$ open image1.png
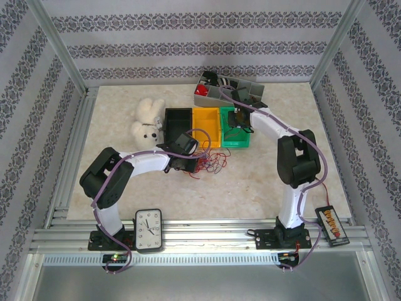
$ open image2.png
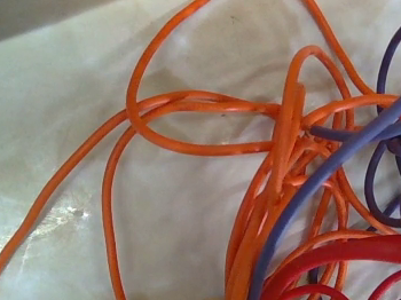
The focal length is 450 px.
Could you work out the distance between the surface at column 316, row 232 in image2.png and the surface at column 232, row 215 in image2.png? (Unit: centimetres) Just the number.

1.9

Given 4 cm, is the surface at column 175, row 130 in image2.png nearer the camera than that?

nope

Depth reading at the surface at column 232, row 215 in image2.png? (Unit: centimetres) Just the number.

10.0

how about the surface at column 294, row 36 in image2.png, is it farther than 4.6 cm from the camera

yep

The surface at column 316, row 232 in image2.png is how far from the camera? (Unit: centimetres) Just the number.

10.0

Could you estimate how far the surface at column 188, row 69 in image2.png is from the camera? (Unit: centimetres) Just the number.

9.9

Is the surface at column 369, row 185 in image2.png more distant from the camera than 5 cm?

yep

